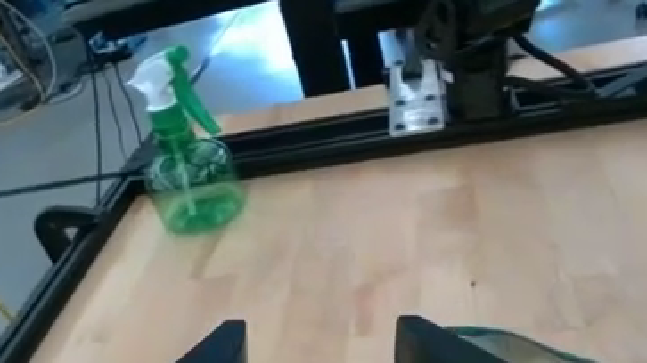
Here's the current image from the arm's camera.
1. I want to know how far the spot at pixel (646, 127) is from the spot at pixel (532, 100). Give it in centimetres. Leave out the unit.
9.7
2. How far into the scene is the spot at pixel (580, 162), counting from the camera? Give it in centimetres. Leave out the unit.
50.1
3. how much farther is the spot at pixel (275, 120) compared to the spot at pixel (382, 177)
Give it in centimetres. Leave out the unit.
16.2
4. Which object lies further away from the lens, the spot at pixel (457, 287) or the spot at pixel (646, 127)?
spot at pixel (646, 127)
